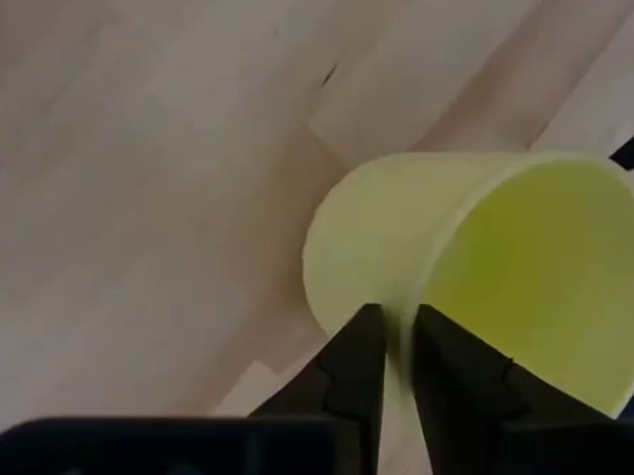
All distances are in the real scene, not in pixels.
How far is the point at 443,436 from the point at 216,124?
0.124 meters

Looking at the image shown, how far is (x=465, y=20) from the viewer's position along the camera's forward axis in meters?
0.195

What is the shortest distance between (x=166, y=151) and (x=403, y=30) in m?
0.103

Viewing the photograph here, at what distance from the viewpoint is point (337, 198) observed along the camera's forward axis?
16.9 centimetres

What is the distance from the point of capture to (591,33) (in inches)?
8.97

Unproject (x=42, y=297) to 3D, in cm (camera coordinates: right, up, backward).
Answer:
(-8.3, -1.9, -14.9)

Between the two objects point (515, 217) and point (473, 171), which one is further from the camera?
point (515, 217)

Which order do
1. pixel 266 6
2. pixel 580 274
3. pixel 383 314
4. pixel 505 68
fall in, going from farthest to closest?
pixel 505 68, pixel 266 6, pixel 580 274, pixel 383 314

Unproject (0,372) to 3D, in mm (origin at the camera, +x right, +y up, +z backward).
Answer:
(-95, -41, -148)

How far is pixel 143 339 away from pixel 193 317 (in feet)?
0.058

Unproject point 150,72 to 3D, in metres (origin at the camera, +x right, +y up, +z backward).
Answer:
(-0.051, 0.051, -0.150)

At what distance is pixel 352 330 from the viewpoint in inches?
3.37

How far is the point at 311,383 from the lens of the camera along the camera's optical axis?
6.6 centimetres

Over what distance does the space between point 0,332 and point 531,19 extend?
24.2 cm

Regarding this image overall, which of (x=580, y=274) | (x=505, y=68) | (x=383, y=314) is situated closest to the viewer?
(x=383, y=314)

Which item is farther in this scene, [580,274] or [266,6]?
[266,6]

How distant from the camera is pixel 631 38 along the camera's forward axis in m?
0.242

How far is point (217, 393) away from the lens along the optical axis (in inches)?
7.02

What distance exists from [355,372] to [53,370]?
125 millimetres

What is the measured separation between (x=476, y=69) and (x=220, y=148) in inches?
4.68

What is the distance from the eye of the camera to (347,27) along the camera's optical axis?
0.174 m

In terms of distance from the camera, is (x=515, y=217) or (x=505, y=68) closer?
(x=515, y=217)

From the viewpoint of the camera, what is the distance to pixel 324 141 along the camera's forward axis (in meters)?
0.178
